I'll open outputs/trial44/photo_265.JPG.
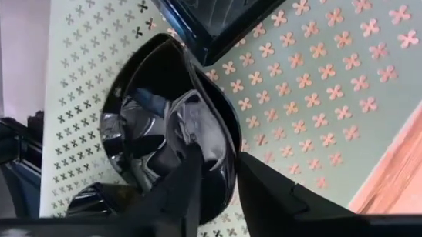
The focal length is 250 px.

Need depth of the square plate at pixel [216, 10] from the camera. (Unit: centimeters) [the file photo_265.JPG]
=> Around 12.4 centimeters.
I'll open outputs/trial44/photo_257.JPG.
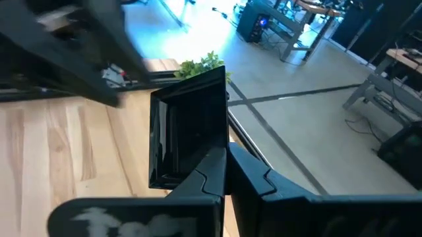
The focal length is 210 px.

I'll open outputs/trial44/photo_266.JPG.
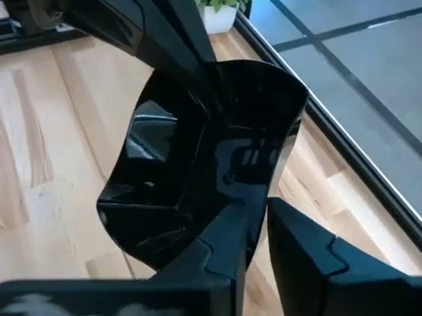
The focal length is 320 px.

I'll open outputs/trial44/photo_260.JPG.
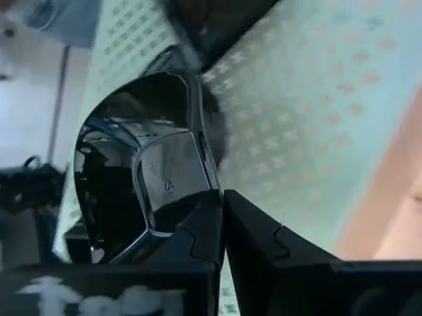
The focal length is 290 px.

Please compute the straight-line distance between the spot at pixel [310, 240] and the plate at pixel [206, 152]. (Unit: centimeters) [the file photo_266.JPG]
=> Close to 8.7 centimeters.
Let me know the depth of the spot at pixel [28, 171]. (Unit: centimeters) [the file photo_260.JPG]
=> Looks like 52.9 centimeters.
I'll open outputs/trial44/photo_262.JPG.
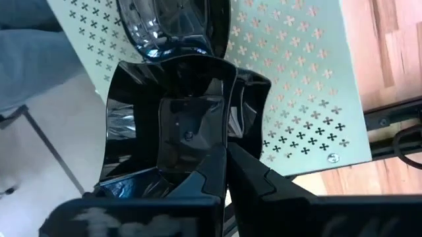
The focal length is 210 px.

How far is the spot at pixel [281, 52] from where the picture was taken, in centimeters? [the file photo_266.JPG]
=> It's roughly 195.8 centimeters from the lens.
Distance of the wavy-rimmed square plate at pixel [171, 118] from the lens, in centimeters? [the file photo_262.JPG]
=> Depth: 15.1 centimeters.
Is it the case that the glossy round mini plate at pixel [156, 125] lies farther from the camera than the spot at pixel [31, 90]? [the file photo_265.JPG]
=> No
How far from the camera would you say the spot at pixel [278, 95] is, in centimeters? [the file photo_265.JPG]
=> Looks like 13.9 centimeters.
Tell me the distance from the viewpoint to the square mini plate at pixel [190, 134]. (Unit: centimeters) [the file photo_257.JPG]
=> Depth: 14.7 centimeters.
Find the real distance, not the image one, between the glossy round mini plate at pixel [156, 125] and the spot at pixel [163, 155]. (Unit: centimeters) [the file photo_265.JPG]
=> Around 1.6 centimeters.
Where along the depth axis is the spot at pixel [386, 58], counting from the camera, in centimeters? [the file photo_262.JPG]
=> 28.0 centimeters.
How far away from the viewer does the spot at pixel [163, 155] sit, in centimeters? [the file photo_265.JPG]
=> About 12.5 centimeters.
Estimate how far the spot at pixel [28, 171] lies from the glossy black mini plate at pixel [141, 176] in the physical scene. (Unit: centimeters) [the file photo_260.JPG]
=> Best guess: 50.9 centimeters.
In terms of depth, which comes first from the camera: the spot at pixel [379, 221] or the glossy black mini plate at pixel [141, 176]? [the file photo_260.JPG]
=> The glossy black mini plate at pixel [141, 176] sits closer.
